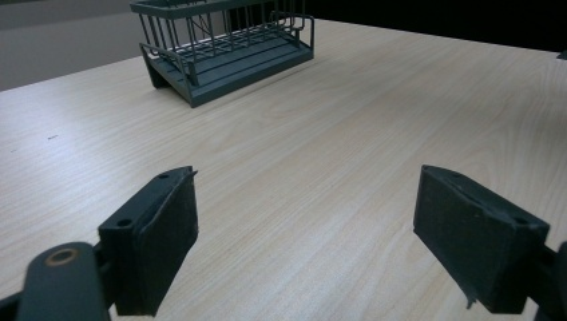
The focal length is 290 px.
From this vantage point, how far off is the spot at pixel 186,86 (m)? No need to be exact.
Depth: 0.33 metres.
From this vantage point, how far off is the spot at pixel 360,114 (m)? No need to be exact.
Depth: 0.32 metres.
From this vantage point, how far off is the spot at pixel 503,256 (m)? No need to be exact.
Depth: 0.07 metres.
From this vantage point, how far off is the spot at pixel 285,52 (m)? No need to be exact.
Depth: 0.44 metres.
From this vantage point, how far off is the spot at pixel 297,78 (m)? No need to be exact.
Depth: 0.41 metres.
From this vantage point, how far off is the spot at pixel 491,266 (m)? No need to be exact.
Depth: 0.07 metres.
